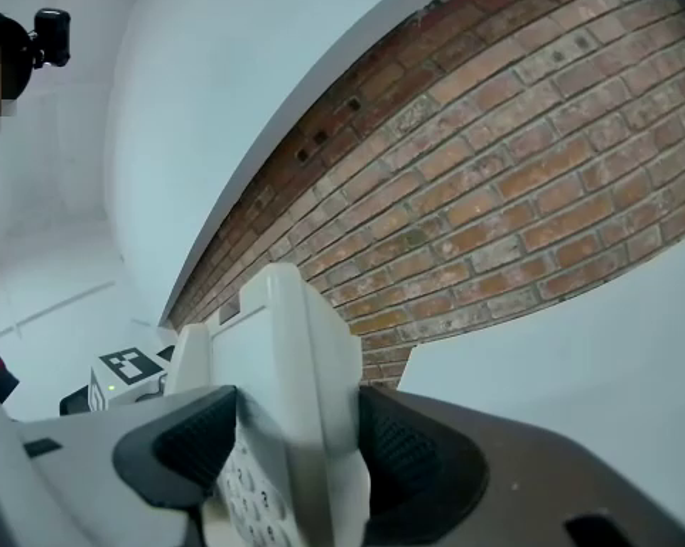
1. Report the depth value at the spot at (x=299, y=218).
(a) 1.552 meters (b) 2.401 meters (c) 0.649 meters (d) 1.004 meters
(c)
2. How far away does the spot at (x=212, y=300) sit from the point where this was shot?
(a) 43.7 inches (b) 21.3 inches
(a)
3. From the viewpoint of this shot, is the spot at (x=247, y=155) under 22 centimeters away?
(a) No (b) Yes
(a)
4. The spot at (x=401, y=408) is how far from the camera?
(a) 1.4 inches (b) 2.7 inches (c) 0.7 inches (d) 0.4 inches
(b)
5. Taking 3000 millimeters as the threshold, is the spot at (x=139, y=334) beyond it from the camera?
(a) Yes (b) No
(b)
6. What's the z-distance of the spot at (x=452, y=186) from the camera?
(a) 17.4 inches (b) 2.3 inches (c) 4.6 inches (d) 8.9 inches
(a)
